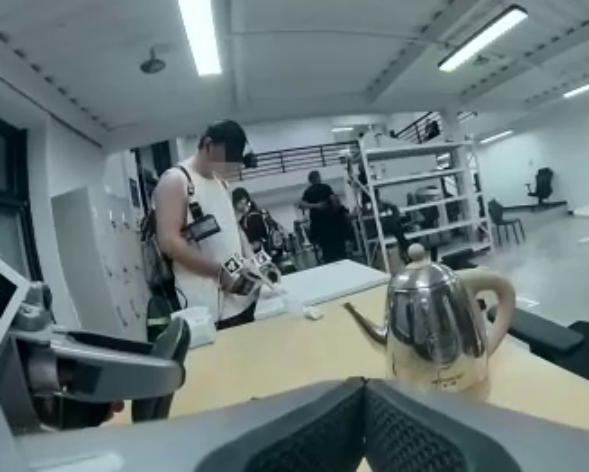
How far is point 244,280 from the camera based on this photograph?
1.107m

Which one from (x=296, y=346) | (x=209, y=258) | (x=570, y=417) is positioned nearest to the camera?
(x=570, y=417)

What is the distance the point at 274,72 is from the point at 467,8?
213.0 centimetres

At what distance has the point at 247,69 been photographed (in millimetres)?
2839

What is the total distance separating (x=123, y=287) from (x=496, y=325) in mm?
2900

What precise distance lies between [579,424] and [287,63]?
11.364 feet

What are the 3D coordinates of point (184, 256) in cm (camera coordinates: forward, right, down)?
(108.3, -43.2, 7.8)

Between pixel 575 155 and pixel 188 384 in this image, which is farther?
pixel 575 155

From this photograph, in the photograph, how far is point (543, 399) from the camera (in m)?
0.224

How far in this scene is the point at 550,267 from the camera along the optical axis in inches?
89.94

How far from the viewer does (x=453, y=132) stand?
384.7cm

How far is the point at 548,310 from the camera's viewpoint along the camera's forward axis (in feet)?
5.147

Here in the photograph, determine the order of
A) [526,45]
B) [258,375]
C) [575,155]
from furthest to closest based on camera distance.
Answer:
[575,155] > [526,45] > [258,375]

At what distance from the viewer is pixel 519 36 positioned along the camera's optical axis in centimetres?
213.0

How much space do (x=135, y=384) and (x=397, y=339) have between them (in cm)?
29.6

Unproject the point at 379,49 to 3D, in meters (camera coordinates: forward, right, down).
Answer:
(2.655, 0.844, -2.134)

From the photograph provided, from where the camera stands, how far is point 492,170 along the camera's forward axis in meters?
4.104

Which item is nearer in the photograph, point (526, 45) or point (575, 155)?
point (526, 45)

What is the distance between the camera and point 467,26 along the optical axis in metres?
2.062

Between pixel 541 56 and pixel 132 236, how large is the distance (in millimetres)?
5545

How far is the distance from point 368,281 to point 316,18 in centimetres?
238.8

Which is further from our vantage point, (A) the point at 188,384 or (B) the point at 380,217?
(B) the point at 380,217

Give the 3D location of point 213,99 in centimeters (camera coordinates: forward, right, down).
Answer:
(338.1, -108.6, -171.0)
